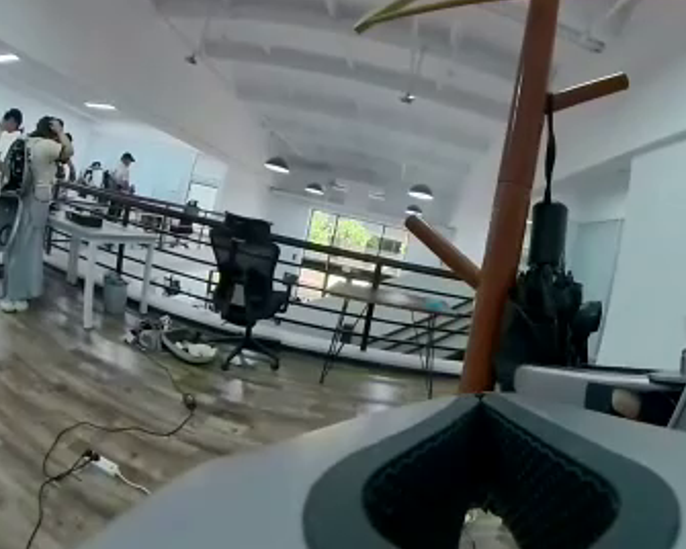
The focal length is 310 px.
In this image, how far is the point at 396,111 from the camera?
428.5cm

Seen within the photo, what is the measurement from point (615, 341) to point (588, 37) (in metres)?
2.566

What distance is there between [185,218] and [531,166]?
5019 mm

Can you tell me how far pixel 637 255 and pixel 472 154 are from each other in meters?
4.013

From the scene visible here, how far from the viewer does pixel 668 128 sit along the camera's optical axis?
0.969 m

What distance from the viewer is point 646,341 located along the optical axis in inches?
43.21

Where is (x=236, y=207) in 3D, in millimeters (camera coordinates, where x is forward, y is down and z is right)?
(5214, -1032, -1746)

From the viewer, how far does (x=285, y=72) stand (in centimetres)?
416.7

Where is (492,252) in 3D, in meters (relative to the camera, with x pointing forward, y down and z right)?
(0.228, -0.017, 0.118)

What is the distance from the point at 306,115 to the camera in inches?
194.05

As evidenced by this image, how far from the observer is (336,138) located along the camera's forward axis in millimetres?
5030

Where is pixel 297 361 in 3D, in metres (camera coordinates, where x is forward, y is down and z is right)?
(2.879, 0.766, -0.417)

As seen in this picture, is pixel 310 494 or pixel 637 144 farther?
pixel 637 144

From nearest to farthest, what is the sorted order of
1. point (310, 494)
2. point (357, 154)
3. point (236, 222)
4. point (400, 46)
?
point (310, 494), point (236, 222), point (400, 46), point (357, 154)

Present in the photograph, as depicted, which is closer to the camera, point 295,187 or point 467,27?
point 467,27

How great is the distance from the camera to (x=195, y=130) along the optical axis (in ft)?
14.688

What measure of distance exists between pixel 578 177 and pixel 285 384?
2.957 metres

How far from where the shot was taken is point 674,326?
916 mm

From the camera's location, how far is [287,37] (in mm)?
3485

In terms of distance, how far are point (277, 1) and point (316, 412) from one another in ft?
12.965

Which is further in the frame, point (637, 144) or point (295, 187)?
point (295, 187)

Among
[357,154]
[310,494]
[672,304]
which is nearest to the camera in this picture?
[310,494]

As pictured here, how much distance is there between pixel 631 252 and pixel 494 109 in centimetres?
314.7
